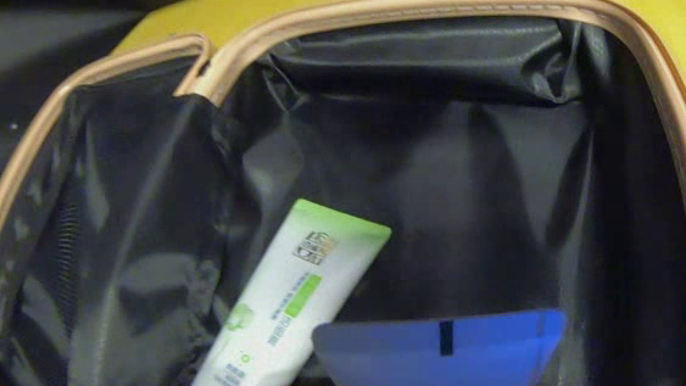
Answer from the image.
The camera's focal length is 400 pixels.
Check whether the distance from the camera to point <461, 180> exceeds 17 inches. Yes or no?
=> No.
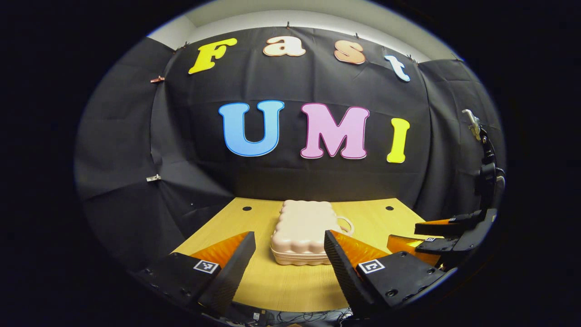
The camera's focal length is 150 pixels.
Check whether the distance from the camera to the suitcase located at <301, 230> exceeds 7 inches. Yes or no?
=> Yes.
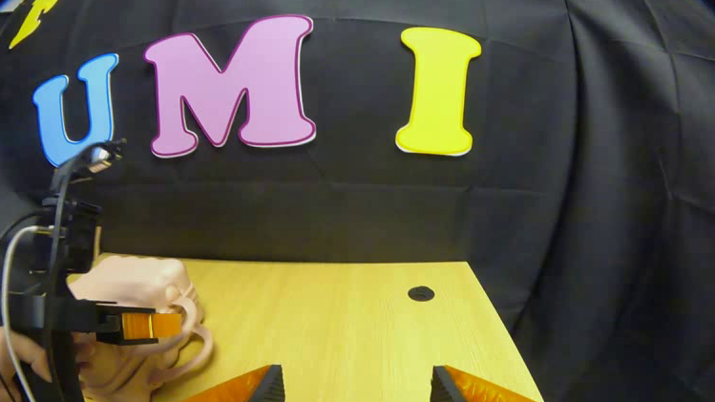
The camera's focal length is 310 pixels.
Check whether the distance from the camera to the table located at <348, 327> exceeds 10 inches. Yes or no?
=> Yes.
